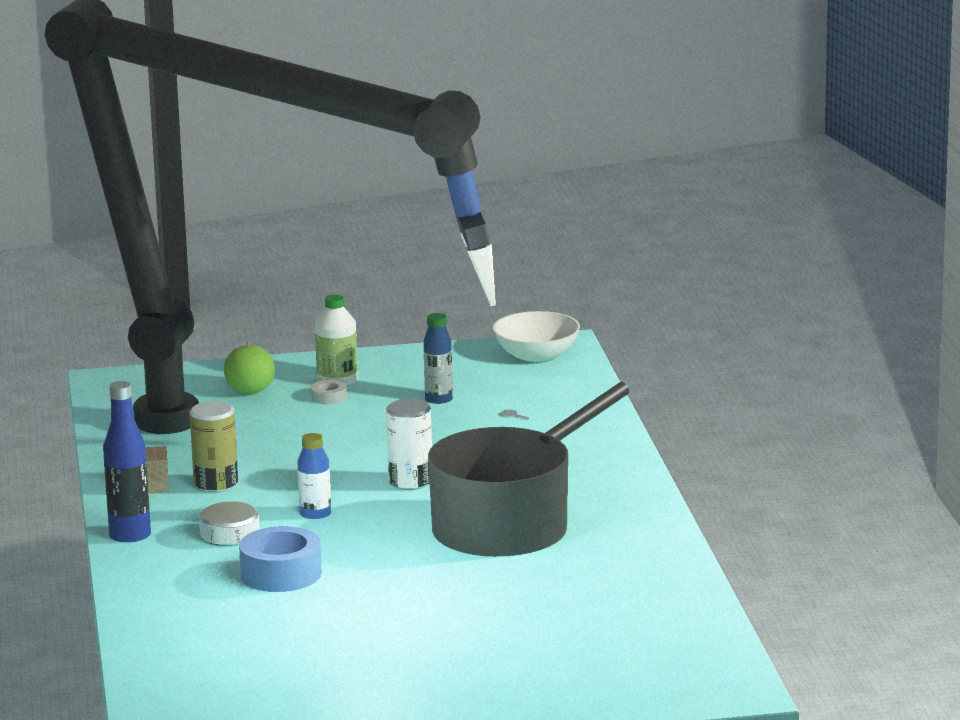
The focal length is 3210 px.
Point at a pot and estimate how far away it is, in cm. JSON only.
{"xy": [505, 485], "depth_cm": 446.4}
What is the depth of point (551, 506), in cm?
451.4
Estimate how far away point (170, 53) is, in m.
4.715
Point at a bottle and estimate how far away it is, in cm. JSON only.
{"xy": [437, 361], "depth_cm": 500.5}
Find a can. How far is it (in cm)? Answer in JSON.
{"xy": [213, 446], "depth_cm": 470.1}
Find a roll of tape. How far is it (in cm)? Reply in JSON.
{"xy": [280, 559], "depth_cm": 440.2}
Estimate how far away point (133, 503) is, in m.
4.557
